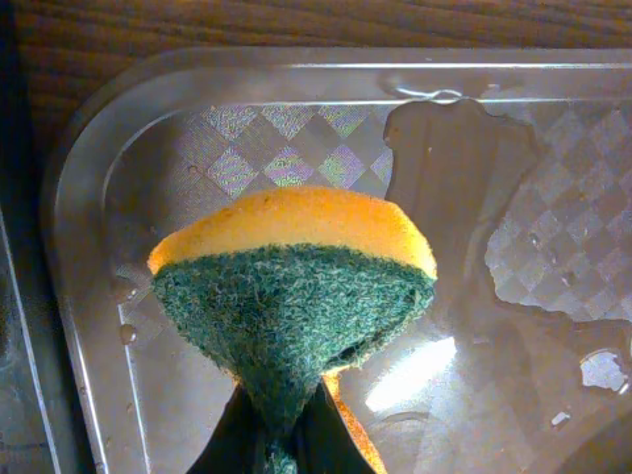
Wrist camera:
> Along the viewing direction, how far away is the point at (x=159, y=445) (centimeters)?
16.6 cm
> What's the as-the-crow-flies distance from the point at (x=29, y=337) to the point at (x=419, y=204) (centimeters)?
14.3 cm
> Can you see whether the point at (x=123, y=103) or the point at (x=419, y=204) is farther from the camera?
The point at (x=419, y=204)
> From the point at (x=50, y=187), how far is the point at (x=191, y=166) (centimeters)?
4.3 cm
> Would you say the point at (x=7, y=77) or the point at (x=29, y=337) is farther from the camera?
The point at (x=29, y=337)
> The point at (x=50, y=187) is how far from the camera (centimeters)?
12.3 cm
